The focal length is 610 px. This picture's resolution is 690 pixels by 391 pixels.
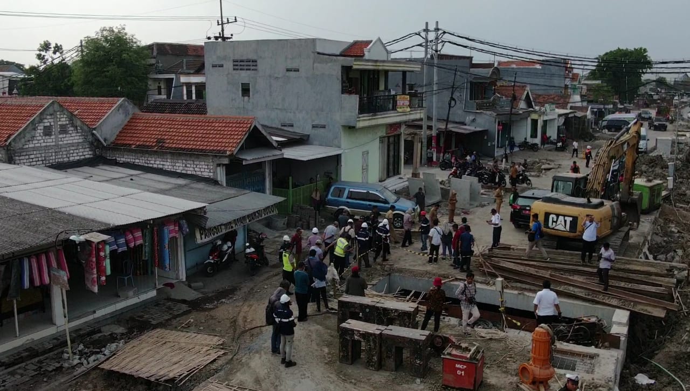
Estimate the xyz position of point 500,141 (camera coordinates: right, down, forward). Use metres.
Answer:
(12.07, -4.18, 46.97)

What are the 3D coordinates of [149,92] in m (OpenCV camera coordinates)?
(-16.80, -8.85, 52.03)

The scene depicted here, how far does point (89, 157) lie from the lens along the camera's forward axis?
21.2 metres

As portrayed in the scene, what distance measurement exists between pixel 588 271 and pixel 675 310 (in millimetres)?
2491

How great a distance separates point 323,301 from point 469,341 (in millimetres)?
3903

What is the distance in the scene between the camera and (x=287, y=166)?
26.6 meters

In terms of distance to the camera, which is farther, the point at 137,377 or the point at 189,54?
the point at 189,54

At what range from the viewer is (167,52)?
57625mm

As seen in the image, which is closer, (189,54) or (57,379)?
(57,379)

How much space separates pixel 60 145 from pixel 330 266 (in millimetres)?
10187

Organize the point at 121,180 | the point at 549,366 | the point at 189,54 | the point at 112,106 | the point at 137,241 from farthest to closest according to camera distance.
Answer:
1. the point at 189,54
2. the point at 112,106
3. the point at 121,180
4. the point at 137,241
5. the point at 549,366

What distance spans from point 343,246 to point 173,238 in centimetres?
446

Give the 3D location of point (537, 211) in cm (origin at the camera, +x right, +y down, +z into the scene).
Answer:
(613, 50, 1931)

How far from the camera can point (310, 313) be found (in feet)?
48.6

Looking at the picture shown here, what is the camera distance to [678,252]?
2164 centimetres

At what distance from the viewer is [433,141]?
126 ft

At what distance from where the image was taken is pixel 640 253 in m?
20.2

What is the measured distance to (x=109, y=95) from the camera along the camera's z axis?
48.5m

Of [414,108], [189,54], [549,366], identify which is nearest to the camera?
[549,366]

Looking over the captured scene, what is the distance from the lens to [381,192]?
23953mm

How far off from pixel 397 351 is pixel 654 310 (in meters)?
7.08

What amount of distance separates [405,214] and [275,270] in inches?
212

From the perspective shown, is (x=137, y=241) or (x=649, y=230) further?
(x=649, y=230)
